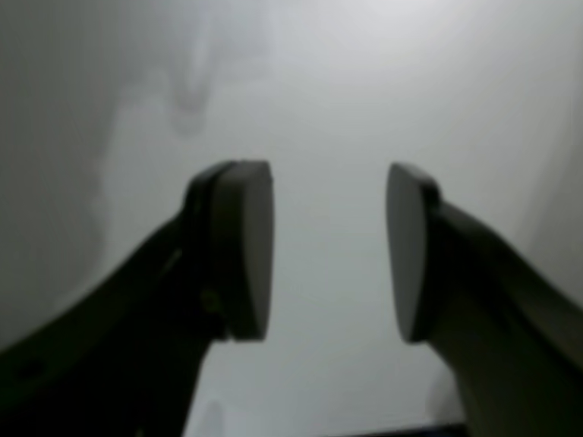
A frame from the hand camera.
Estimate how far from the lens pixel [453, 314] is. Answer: Approx. 8.1 cm.
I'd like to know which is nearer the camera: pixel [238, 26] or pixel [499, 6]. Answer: Pixel [238, 26].
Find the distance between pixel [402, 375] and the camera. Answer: Approx. 29.4 cm.
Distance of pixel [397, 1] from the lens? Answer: Approx. 29.2 cm.
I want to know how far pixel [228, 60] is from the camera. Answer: Approx. 24.9 cm.
